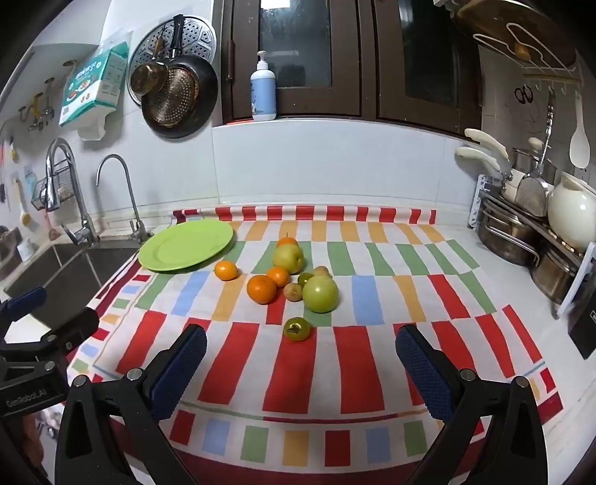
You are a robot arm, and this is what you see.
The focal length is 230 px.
Q: Would the centre of the photo get closer to the green plate at <185, 244> if the green plate at <185, 244> were nudged slightly rightward?
A: yes
Q: Would shoving the green plate at <185, 244> rightward bring it closer to the middle of the picture?
A: yes
